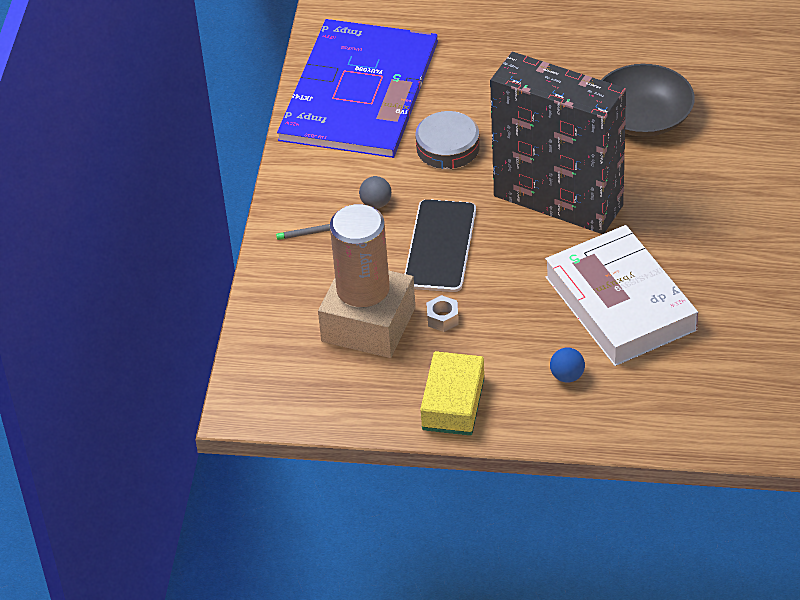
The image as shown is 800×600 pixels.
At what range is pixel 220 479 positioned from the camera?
3.94m

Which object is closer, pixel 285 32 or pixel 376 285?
pixel 376 285

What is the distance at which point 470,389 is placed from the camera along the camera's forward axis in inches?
112.88

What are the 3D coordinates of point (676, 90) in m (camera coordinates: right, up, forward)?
(0.375, 0.284, 3.238)

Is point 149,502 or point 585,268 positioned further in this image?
point 149,502

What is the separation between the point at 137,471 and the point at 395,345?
0.72m

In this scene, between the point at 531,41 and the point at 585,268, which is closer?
the point at 585,268

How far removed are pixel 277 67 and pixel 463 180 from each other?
4.983 ft

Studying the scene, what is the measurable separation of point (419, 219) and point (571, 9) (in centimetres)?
47.0

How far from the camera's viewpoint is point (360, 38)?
3348 mm

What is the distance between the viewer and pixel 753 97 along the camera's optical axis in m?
3.25

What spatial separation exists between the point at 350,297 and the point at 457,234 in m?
0.23

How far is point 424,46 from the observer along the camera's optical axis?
332.9 centimetres

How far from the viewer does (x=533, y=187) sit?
3.09 metres

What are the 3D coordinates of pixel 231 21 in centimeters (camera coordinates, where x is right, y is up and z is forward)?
(-33.4, 55.1, 472.2)

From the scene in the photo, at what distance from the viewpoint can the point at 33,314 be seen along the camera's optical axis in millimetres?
2934

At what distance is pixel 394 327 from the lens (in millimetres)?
2943
